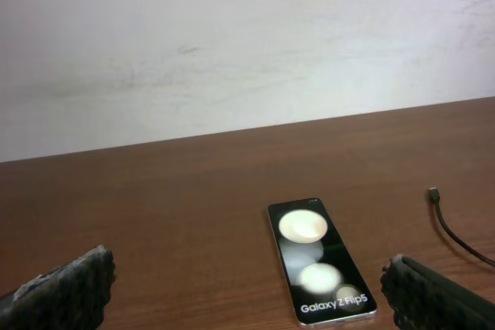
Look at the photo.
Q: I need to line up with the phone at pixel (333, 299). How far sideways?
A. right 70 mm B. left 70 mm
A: A
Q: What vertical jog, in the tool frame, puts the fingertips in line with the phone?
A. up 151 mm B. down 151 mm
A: B
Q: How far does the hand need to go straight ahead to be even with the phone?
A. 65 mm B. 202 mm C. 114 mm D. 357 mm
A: C
